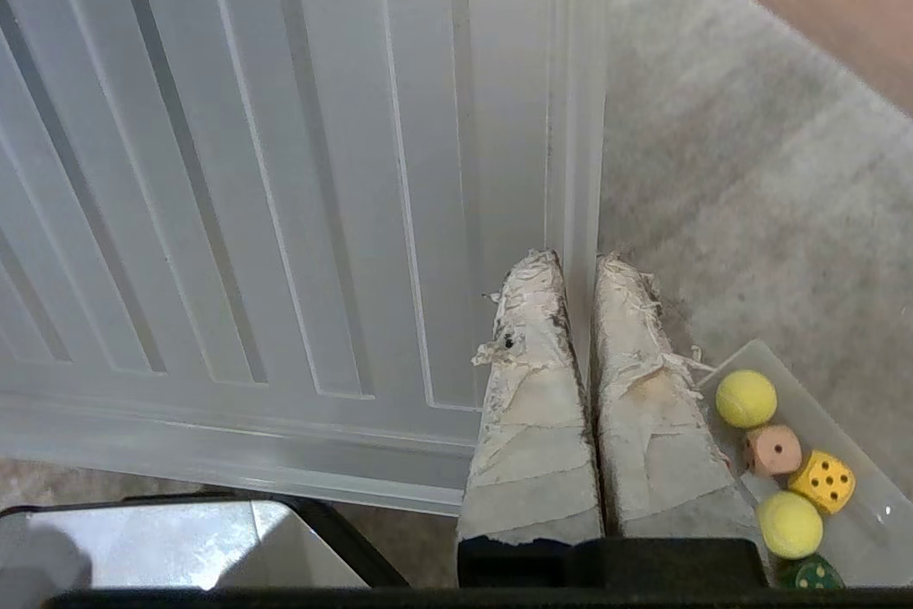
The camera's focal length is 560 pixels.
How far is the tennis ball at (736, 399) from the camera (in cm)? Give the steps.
True span ≈ 6.3 cm
Edges: (715, 399), (776, 399)
Span in pixels = 776 − 715 = 61 px
Distance from the camera = focal length × true span / span in pixels = 560 × 6.3 / 61 = 57.8 cm
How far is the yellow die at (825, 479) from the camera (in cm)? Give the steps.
True span ≈ 5.2 cm
Edges: (811, 500), (839, 459)
Span in pixels = √((839 − 811)² + (500 − 459)²) = 50 px
Distance from the camera = focal length × true span / span in pixels = 560 × 5.2 / 50 = 58.2 cm
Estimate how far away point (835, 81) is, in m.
0.814
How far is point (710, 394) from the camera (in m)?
0.649
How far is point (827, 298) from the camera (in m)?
0.703
